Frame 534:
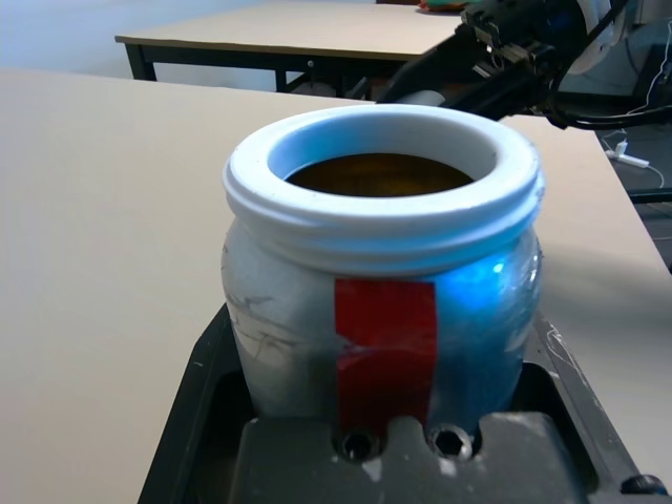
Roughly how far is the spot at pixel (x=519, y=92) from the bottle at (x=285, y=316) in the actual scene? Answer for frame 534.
0.239 m
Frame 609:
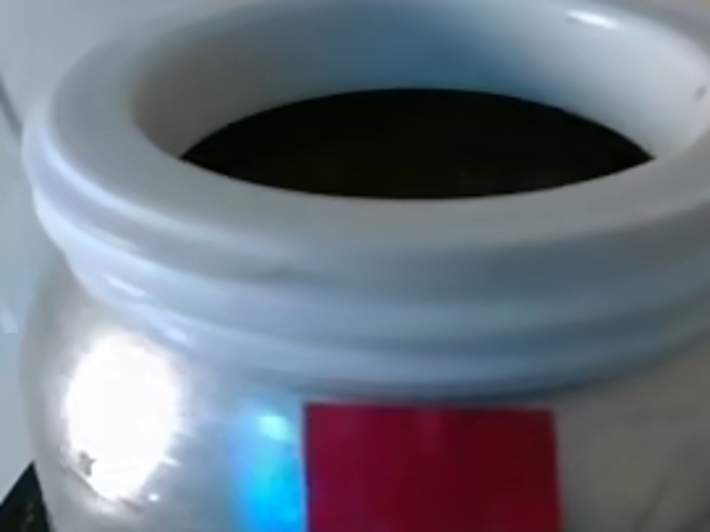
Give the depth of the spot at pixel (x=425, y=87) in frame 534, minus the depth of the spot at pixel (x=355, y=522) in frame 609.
0.208 m
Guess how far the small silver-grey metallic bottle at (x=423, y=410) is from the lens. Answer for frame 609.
0.067 m
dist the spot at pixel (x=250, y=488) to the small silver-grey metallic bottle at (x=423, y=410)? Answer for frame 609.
0.012 m
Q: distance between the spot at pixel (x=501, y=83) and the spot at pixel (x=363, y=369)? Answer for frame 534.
0.233 m
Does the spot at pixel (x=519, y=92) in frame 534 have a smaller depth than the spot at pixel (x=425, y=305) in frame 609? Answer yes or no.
no
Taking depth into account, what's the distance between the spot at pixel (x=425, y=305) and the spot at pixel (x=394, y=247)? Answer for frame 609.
0.004 m
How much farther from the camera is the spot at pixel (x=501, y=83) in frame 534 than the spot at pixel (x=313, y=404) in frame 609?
0.174 m
